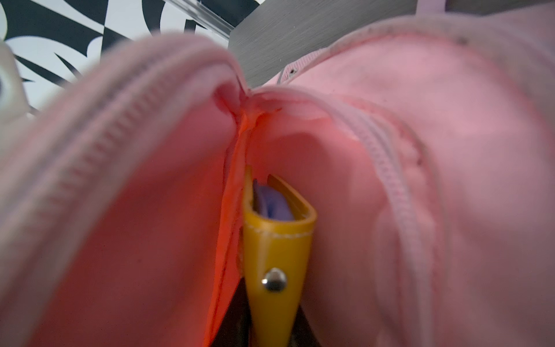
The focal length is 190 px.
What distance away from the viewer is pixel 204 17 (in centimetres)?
57.2

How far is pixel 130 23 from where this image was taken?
495mm

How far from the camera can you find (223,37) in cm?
61.3

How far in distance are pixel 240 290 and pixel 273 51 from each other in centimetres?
43.3

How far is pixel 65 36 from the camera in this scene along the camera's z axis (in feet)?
1.425

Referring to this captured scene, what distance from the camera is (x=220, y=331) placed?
62mm

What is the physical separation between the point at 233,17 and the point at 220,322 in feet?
2.300

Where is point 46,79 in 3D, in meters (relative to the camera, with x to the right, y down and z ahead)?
(-0.481, -0.196, 0.426)

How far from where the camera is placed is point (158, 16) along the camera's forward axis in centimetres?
52.7

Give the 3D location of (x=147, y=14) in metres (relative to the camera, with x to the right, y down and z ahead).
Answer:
(-0.312, -0.397, 0.513)

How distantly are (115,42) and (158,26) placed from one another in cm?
11.7

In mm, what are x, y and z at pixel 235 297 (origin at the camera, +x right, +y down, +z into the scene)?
(-11, 41, 69)

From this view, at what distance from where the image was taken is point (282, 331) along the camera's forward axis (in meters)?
0.061

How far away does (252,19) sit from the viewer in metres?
0.499

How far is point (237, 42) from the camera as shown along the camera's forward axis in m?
0.552

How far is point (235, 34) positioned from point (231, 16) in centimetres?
5.0
